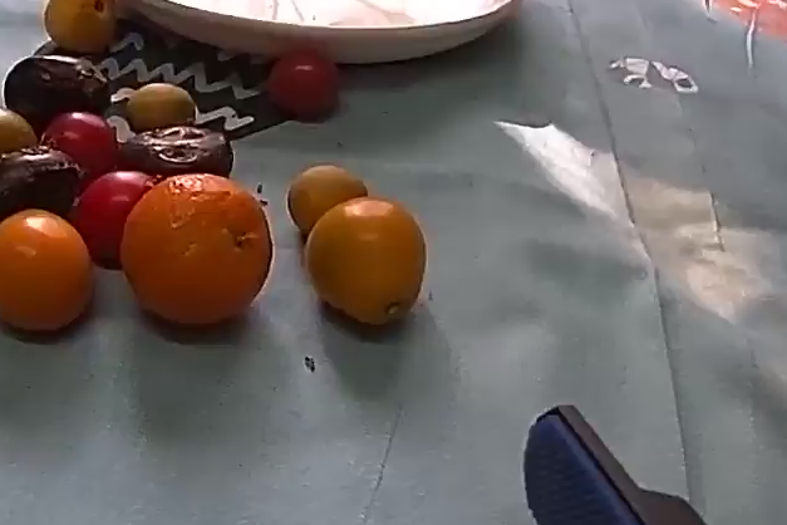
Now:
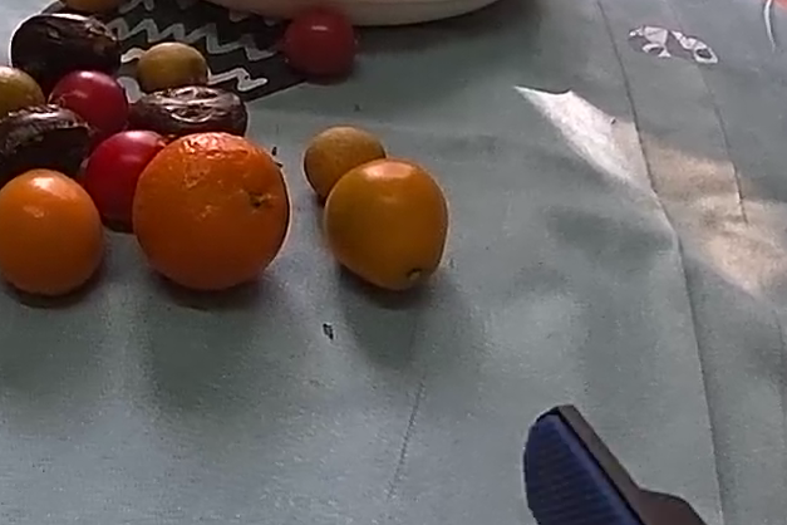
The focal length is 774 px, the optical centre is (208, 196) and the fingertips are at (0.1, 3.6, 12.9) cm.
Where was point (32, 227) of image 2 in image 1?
[24, 266]
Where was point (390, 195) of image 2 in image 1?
[370, 232]
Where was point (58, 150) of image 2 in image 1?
[49, 190]
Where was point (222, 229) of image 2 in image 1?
[207, 267]
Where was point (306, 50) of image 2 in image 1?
[291, 90]
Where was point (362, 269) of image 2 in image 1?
[342, 304]
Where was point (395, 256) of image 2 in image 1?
[374, 291]
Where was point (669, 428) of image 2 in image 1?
[640, 449]
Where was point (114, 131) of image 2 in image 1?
[104, 171]
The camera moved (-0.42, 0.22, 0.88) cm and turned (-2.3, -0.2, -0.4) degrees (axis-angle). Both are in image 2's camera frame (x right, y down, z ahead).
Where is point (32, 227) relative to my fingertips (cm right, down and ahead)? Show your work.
Match in image 1: (24, 266)
Lens distortion: small
With the camera's turn undone = (24, 266) rotated by (2.3, 0.2, 0.4) degrees = (27, 233)
Shift in y = 233 - 227 = 6 px, too small to triangulate
Depth ≈ 21.8 cm
Right of the camera = (x - centre x) × depth / focal length = (32 - 208) × 21.8 / 774 = -5.0 cm
Down from the camera = (y - centre y) × depth / focal length = (227 - 196) × 21.8 / 774 = 0.9 cm
Offset = (right, down, depth) - fingertips = (-5.0, 0.9, 21.8) - (0.1, 3.6, 12.9) = (-5.1, -2.7, 8.9) cm
Between the fingers? no
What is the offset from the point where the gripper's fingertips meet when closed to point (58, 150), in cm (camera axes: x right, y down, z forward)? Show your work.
Match in image 1: (49, 190)
Lens distortion: small
With the camera's turn undone = (49, 190) rotated by (2.3, 0.2, 0.4) degrees = (52, 158)
Shift in y = 158 - 150 = 8 px, too small to triangulate
Depth ≈ 24.1 cm
Right of the camera = (x - centre x) × depth / focal length = (58 - 208) × 24.1 / 774 = -4.7 cm
Down from the camera = (y - centre y) × depth / focal length = (150 - 196) × 24.1 / 774 = -1.4 cm
Offset = (right, down, depth) - fingertips = (-4.7, -1.4, 24.1) - (0.1, 3.6, 12.9) = (-4.8, -5.0, 11.2) cm
Between the fingers? no
